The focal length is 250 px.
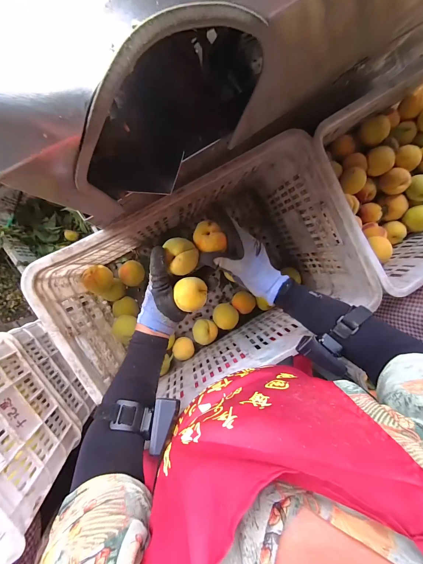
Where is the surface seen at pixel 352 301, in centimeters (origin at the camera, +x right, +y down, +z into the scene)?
(28.8, 4.0, 51.8)

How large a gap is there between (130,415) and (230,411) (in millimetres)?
158

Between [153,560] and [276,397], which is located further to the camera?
[276,397]

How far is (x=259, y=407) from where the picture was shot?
0.839 feet

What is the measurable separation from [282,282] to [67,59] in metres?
0.35

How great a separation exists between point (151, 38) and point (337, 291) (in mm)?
566

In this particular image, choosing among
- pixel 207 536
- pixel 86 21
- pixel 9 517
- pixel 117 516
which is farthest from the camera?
pixel 9 517

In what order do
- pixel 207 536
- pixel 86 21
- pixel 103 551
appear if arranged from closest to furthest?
1. pixel 86 21
2. pixel 207 536
3. pixel 103 551

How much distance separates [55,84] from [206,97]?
0.807ft

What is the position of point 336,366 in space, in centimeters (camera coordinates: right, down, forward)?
(18.1, 12.2, 36.5)

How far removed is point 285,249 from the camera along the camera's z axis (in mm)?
711

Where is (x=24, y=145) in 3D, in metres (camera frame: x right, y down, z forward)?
(-0.096, -0.070, 0.130)

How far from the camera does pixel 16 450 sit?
1.639 feet

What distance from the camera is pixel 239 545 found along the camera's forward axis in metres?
0.16

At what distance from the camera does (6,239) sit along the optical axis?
1079mm

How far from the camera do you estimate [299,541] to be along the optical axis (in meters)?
0.16

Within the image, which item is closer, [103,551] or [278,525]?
[278,525]

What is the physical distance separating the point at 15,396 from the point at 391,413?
2.320 ft

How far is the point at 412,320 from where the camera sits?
56.7cm

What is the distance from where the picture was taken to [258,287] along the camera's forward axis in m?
0.41

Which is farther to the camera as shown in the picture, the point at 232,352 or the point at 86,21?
the point at 232,352

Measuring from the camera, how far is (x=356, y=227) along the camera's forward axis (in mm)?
458

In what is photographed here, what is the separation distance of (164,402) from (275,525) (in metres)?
0.22
